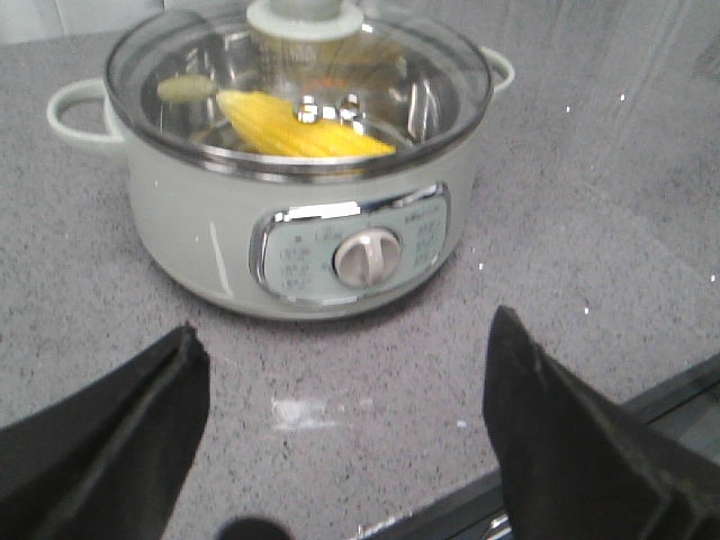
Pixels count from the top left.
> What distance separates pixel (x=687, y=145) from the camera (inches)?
I'd say 21.9 inches.
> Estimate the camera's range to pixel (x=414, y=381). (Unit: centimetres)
Roughly 34.8 centimetres from the viewpoint.
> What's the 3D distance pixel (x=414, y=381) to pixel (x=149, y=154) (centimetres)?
Just about 20.6 centimetres.
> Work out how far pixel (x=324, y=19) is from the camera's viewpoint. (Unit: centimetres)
Approximately 31.9 centimetres.
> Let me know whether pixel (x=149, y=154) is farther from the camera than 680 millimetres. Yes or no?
no
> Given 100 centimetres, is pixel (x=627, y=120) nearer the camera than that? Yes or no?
yes
